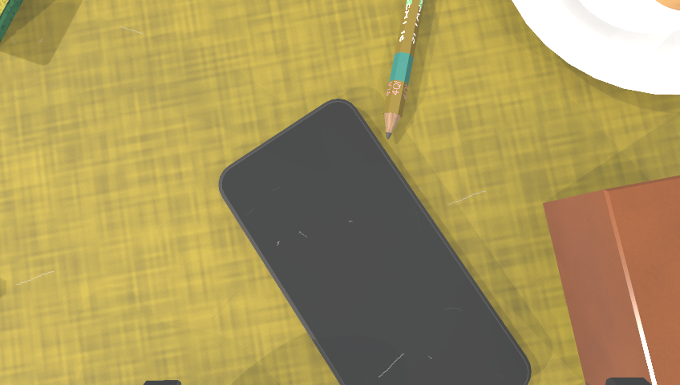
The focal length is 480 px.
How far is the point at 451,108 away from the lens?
0.708 feet

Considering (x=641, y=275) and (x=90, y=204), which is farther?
(x=90, y=204)

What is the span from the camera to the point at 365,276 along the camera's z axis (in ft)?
0.661

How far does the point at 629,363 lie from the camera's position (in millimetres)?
162

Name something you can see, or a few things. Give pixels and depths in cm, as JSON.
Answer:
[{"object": "block", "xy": [622, 278], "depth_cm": 15.5}, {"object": "phone", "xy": [366, 259], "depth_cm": 20.2}]

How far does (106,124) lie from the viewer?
0.728ft

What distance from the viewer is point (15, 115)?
224 millimetres

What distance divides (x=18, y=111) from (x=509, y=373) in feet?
0.814

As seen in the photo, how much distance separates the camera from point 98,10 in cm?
22.8

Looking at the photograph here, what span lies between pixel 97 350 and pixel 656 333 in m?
0.217

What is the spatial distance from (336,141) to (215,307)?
0.090 m

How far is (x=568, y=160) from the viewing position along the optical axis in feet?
0.693

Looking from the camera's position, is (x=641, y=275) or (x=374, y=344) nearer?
(x=641, y=275)

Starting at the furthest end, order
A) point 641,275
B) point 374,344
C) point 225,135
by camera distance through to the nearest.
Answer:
1. point 225,135
2. point 374,344
3. point 641,275

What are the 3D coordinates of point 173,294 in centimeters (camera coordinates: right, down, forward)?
(-7.4, 4.5, 21.2)

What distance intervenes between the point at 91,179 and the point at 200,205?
52 mm

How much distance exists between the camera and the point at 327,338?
0.654 ft

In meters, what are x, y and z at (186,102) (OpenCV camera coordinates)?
(-0.071, -0.042, 0.221)
